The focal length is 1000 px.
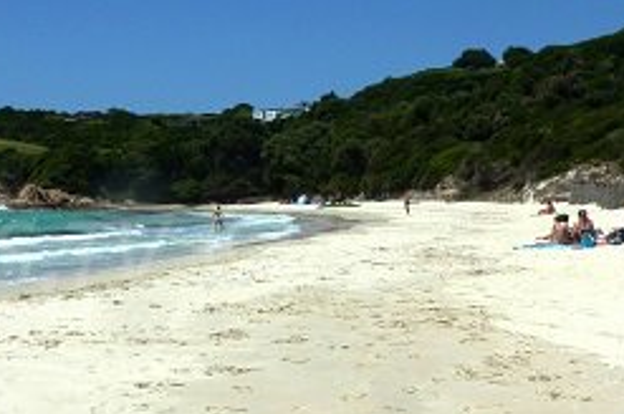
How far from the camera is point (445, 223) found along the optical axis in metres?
35.2

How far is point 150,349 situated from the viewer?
884 cm

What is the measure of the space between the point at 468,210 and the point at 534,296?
31.4m

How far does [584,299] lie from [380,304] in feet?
7.80

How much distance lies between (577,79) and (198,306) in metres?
58.6

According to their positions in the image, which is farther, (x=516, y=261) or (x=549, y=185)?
(x=549, y=185)

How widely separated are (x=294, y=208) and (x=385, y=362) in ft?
181

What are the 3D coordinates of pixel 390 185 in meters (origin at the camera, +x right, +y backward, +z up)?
(5.18, -66.63, 1.35)

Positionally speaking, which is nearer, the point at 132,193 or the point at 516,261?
the point at 516,261

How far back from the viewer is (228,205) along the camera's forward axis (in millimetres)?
72564

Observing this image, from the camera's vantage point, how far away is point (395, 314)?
1089 cm

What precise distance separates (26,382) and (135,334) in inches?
99.0

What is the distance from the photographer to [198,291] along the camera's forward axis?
1424 cm

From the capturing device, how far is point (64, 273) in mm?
18849

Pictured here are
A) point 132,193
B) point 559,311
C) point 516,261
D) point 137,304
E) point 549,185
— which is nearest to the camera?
point 559,311

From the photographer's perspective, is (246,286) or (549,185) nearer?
(246,286)

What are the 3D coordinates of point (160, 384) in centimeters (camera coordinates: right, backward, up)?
(-110, -718, -129)

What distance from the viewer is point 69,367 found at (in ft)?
26.1

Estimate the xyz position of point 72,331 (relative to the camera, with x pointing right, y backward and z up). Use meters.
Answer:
(-2.43, -10.10, -1.27)

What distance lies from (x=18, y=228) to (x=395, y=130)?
40241 mm

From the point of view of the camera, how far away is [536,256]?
59.9 ft

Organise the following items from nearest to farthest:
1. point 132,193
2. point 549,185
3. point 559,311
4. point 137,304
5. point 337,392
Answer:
point 337,392 → point 559,311 → point 137,304 → point 549,185 → point 132,193

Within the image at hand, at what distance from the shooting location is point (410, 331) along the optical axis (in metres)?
9.45
